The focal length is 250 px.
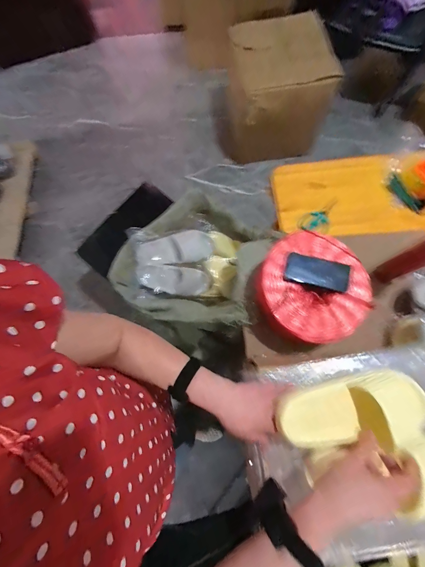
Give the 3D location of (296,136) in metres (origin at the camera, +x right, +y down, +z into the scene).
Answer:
(0.563, -0.981, 1.646)

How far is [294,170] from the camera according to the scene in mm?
847

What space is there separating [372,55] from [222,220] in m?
1.658

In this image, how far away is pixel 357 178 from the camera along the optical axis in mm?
872

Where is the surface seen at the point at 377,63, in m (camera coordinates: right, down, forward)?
(1.048, -1.395, 1.562)

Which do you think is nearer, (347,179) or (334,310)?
(334,310)

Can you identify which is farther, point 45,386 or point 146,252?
point 146,252

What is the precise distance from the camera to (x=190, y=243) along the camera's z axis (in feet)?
2.882

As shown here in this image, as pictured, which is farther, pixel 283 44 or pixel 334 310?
pixel 283 44

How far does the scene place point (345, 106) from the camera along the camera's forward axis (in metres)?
1.609

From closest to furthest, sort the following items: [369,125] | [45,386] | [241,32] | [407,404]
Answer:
[45,386] → [407,404] → [241,32] → [369,125]

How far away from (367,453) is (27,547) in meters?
0.411

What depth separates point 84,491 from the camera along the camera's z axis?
0.703ft

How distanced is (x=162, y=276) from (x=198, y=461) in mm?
929

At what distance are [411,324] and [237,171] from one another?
1394mm

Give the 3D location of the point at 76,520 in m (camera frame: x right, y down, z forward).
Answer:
(-0.112, 0.194, 0.202)

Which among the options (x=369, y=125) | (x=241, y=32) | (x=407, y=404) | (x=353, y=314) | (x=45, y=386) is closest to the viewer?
(x=45, y=386)

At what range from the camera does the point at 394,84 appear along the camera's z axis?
5.187 feet

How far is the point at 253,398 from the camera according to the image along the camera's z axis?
0.411 metres

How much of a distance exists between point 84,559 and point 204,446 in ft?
3.862

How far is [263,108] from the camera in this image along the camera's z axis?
1.465 metres

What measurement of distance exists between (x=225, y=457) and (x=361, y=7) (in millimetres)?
2513

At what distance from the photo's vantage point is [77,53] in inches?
71.46
